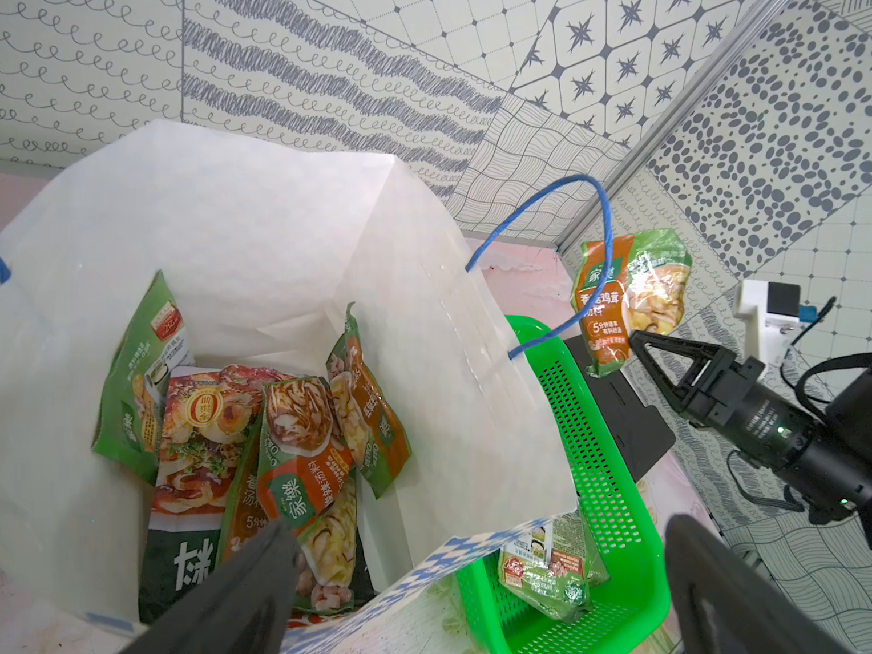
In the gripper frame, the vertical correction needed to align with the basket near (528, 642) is 37 cm down.
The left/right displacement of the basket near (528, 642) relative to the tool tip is 5 cm to the right.
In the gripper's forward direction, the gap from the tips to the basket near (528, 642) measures 15 cm.
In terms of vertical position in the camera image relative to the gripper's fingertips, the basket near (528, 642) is further down.
